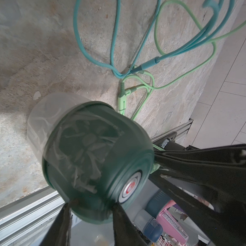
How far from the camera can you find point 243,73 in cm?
64.5

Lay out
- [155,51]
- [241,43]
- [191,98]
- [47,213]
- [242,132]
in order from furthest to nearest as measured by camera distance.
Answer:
[242,132], [241,43], [191,98], [155,51], [47,213]

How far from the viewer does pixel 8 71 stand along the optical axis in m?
0.098

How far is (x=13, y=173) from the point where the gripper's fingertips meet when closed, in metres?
0.109

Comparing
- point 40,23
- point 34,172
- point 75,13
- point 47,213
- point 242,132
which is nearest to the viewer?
point 40,23

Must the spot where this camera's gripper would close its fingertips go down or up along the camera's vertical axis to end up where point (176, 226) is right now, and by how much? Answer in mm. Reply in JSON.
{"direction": "down", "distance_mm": 417}

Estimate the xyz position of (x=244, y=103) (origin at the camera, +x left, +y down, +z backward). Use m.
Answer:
(-0.459, -0.068, -0.663)

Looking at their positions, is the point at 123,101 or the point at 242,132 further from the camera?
the point at 242,132

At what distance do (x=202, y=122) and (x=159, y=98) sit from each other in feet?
1.549

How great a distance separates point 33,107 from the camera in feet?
0.407

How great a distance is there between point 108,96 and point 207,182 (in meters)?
0.149

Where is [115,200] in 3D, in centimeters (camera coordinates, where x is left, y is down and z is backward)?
(0.5, 4.4, -8.3)

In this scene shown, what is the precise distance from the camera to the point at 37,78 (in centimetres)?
11.9

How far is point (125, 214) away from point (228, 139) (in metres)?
0.773

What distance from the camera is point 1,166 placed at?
4.64 inches

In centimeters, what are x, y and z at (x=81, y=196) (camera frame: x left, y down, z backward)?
(2.5, 4.2, -7.8)

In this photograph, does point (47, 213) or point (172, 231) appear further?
point (172, 231)

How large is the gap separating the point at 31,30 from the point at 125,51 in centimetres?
12.8

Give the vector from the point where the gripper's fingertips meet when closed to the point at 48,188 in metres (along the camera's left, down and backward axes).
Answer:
(0.088, 0.037, -0.091)

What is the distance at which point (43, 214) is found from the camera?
18.8 cm

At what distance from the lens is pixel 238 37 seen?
63.2cm

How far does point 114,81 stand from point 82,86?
0.194 ft

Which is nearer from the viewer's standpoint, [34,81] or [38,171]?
[34,81]

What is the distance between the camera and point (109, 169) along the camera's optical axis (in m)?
0.078

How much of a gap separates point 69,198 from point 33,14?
0.134m

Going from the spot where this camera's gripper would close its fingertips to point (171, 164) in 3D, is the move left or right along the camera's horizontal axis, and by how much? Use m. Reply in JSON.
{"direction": "right", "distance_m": 0.065}

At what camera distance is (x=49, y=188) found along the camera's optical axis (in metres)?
0.184
